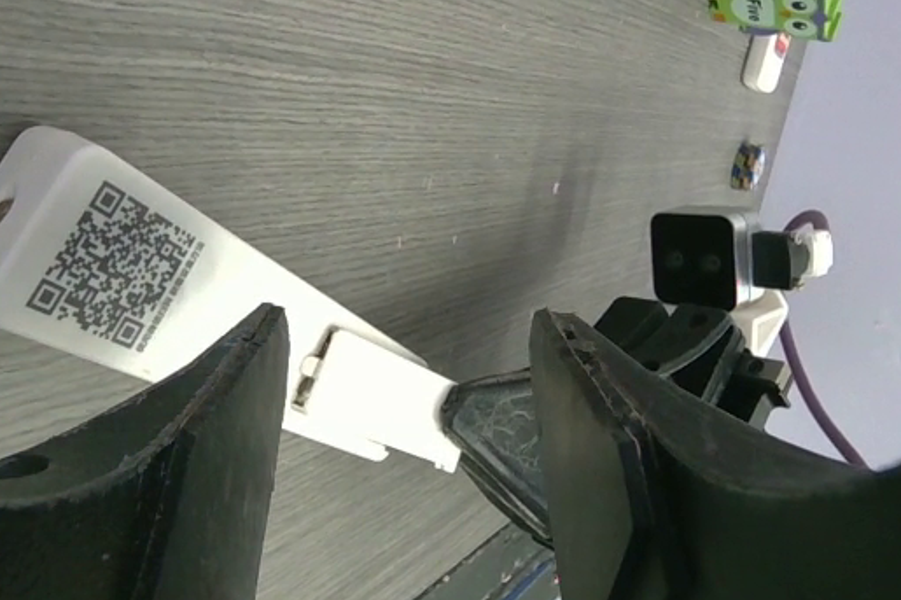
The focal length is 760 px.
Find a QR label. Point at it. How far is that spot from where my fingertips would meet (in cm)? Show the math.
Where the fingertips would meet: at (419, 320), depth ≈ 14.9 cm
QR label: at (109, 286), depth ≈ 13.9 cm
Ahead = object depth - fingertip depth = 13.9 - 14.9 = -1.0 cm
Right of the fingertips ≈ -5.7 cm
Down from the fingertips ≈ -0.7 cm
Distance = √(ahead² + right² + down²) = √((-1.0)² + (-5.7)² + (-0.7)²) = 5.8 cm
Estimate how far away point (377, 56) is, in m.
0.216
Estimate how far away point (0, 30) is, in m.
0.131
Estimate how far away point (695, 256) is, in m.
0.316
